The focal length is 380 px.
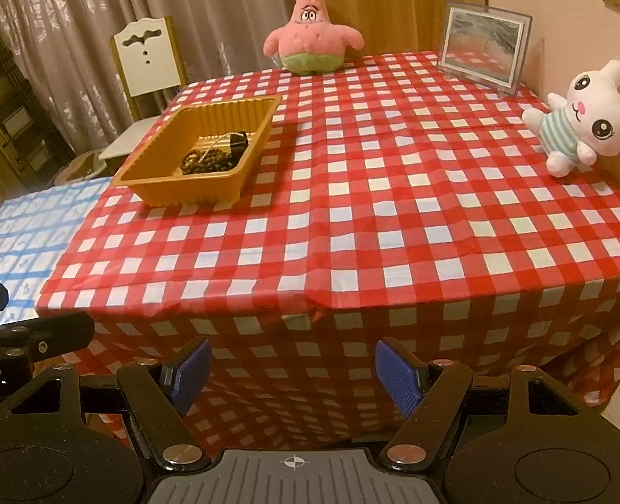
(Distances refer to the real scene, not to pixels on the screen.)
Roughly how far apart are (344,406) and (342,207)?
29.6 cm

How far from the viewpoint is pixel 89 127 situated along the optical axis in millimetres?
2036

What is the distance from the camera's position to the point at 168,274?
44.3cm

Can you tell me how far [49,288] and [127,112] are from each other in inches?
72.15

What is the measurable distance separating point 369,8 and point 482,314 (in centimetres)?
83.8

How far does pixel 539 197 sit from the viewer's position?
43.4 cm

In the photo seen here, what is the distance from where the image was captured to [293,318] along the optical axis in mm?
395

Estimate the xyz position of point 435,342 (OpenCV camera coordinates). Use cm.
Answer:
(14.0, 9.9, 40.0)

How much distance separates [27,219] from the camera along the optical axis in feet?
3.981

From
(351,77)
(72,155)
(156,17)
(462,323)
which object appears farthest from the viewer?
(72,155)

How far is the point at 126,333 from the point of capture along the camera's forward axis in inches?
17.47

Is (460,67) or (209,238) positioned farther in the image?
(460,67)

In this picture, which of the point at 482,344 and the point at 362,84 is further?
the point at 362,84

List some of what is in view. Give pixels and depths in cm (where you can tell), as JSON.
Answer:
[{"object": "pink star plush", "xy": [312, 32], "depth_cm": 79.3}, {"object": "dark bead bracelet", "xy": [207, 161]}, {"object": "orange plastic tray", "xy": [152, 177]}, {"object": "red checked table", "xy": [397, 216], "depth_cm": 45.5}, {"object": "white bunny plush", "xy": [590, 118], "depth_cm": 37.5}]

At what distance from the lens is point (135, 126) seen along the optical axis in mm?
1785

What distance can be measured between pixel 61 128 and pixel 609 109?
2.704 metres

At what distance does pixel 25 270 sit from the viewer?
3.208 feet

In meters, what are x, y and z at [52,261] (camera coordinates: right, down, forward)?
(-0.781, 0.028, 0.979)
